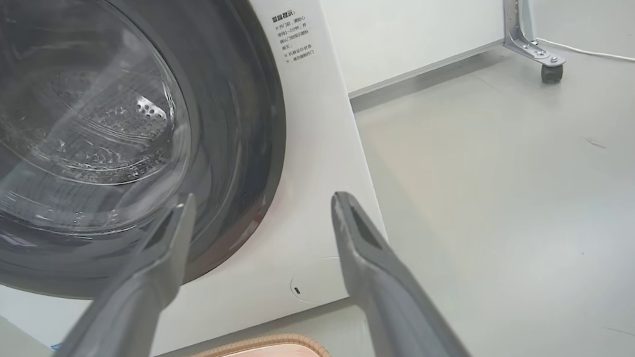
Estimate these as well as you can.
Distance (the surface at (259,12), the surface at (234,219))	21.7 cm
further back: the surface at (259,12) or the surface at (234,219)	the surface at (234,219)
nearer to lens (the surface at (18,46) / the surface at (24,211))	the surface at (18,46)
